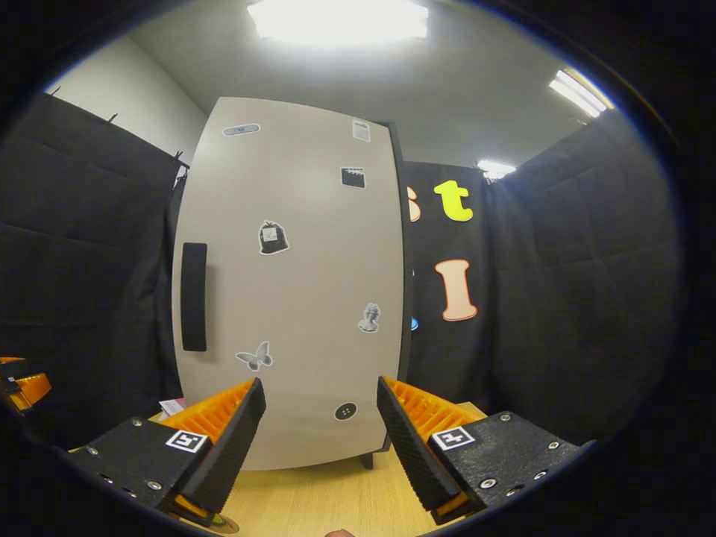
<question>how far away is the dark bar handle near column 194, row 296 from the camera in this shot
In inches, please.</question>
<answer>8.9 inches</answer>
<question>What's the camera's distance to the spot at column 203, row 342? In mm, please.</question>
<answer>224 millimetres</answer>
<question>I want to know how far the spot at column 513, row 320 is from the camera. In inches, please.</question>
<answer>31.7 inches</answer>
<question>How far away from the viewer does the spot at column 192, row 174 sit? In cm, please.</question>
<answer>24.3 centimetres</answer>
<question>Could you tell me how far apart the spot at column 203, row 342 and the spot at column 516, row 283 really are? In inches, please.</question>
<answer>42.0 inches</answer>
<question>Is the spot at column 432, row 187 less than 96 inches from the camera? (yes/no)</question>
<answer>yes</answer>
